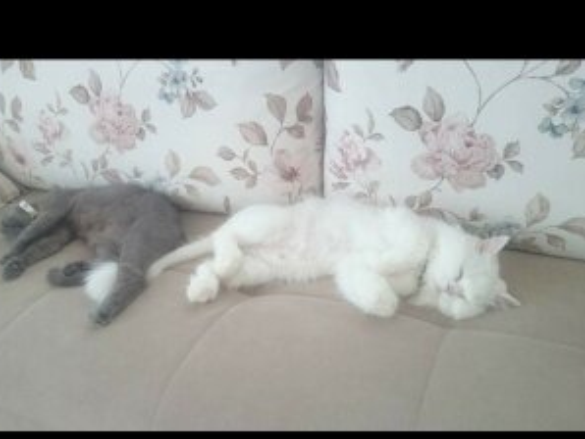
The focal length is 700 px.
I need the width of the gray cat at [105, 234]. (in metres)
0.32m
Between the floral patterned pillow at [159, 126] and the gray cat at [105, 234], how far is it in metres?
0.22m
